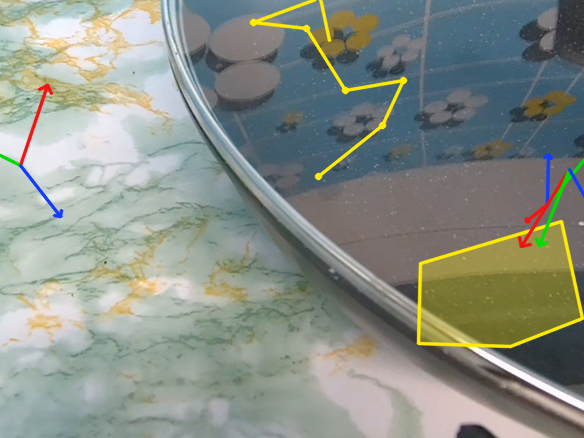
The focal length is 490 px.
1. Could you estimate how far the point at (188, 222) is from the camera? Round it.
21 centimeters
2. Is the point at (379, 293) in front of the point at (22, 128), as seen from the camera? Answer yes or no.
yes
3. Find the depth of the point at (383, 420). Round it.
18 centimeters
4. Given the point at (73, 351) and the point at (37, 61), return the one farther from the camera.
the point at (37, 61)
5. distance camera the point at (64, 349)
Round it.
18 centimeters
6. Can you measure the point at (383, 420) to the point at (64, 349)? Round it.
12 centimeters
